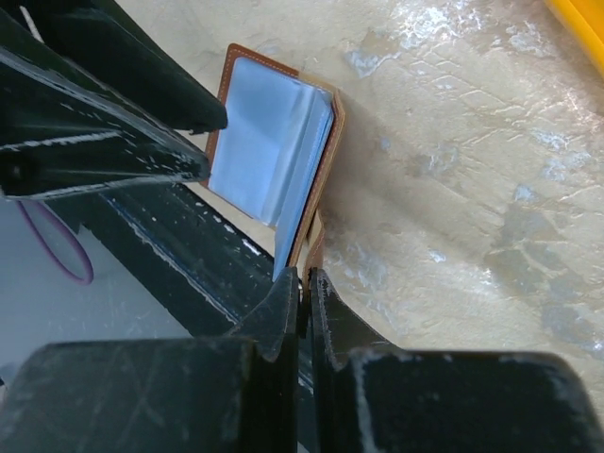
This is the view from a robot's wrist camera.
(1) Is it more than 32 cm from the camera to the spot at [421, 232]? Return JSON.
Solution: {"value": false}
